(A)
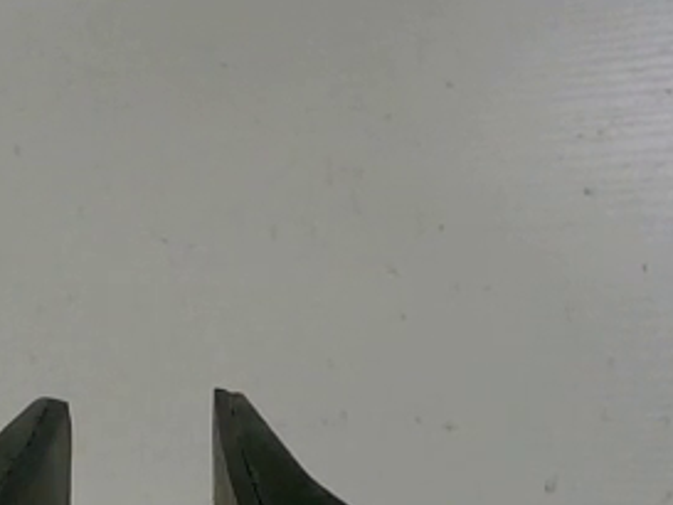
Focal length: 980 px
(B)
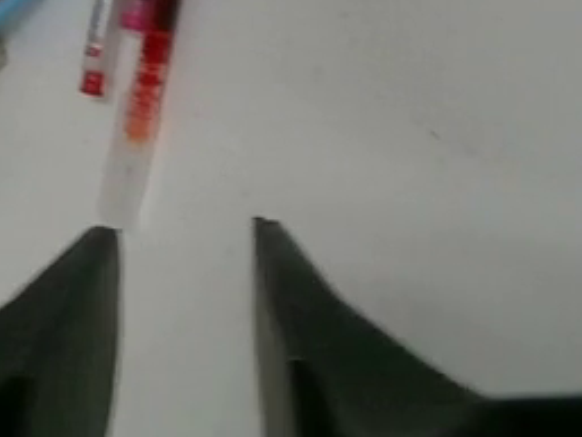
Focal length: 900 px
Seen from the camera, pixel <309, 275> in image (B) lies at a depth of 11.7cm.
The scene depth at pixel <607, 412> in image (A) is 30.5cm.
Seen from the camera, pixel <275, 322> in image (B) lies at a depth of 10.2cm.
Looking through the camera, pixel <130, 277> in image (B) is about 29.9cm away.
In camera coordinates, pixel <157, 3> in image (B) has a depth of 27.6cm.
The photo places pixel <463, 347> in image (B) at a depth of 25.0cm.
